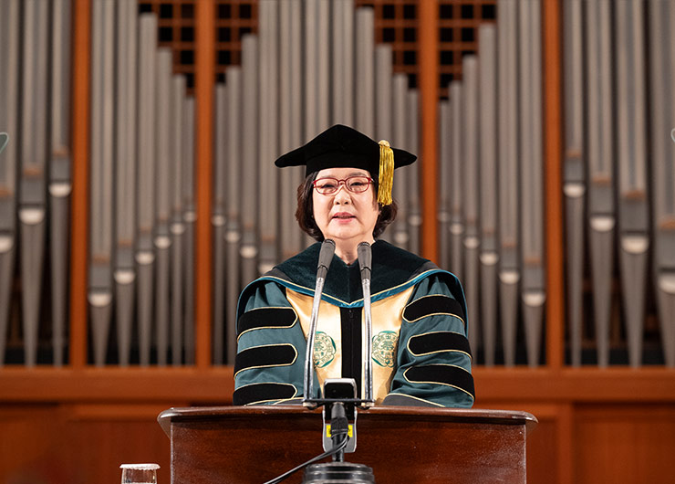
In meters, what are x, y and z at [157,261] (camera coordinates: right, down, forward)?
(-0.97, 0.11, 11.37)

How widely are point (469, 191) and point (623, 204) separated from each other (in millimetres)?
829

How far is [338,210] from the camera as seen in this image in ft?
22.5

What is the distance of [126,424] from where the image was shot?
11.1m

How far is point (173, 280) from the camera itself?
1135 centimetres

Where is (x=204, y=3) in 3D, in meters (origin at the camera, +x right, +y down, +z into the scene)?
(-0.74, -1.32, 11.70)

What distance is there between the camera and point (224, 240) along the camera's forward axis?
11.4 metres

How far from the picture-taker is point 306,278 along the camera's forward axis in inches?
273

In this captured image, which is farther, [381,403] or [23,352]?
[23,352]

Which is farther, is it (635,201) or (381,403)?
(635,201)

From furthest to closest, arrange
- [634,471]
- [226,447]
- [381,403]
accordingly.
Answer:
1. [634,471]
2. [381,403]
3. [226,447]

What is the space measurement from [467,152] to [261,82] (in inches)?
47.3

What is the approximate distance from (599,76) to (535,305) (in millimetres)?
1321

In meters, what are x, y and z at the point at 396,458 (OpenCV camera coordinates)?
(0.13, 0.49, 4.80)

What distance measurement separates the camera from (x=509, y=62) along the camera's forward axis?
11.5m

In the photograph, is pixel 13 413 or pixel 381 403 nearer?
pixel 381 403

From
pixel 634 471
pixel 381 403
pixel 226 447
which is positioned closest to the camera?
pixel 226 447

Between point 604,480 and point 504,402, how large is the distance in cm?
66

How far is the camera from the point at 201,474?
485 cm

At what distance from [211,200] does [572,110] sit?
2019mm

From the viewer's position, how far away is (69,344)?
37.1ft

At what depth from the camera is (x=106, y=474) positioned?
1091 centimetres

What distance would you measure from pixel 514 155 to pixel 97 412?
2624 mm
